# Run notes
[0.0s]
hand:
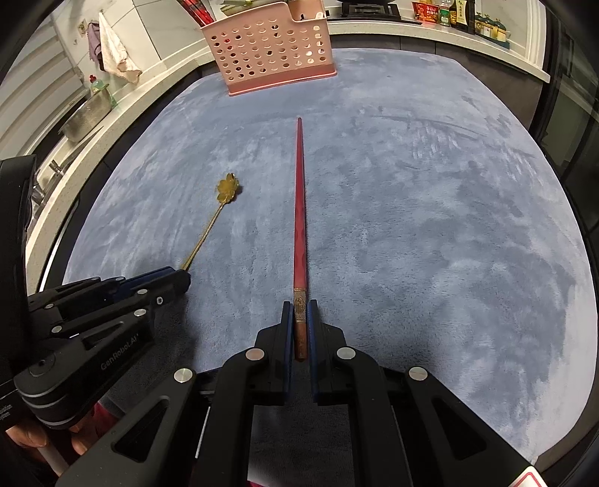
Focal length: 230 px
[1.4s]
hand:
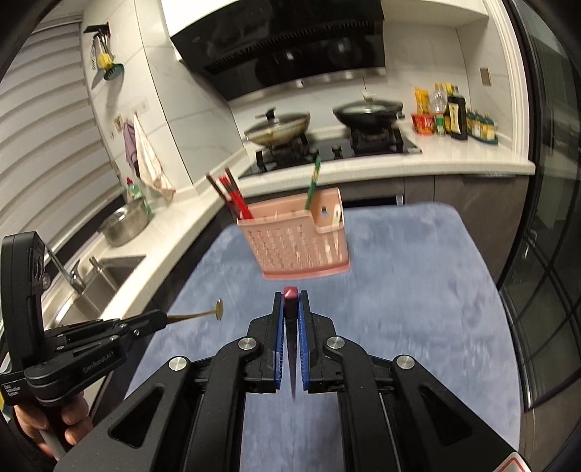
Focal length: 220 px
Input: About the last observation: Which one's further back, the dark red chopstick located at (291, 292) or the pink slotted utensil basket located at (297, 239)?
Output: The pink slotted utensil basket.
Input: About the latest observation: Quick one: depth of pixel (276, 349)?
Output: About 79 mm.
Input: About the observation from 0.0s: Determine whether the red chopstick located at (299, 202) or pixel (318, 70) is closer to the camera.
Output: The red chopstick located at (299, 202).
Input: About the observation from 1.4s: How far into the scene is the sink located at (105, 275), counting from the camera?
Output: About 671 mm.
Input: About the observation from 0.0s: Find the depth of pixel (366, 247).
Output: About 145 mm.
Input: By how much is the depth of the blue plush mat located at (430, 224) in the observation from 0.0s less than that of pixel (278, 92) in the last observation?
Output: 874 mm.
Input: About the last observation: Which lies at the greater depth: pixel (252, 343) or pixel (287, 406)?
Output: Pixel (287, 406).
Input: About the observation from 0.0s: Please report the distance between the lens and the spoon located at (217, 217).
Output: About 185 mm.
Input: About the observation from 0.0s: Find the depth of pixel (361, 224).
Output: About 153 mm.
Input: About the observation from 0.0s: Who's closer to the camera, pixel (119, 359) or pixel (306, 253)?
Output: Pixel (119, 359).
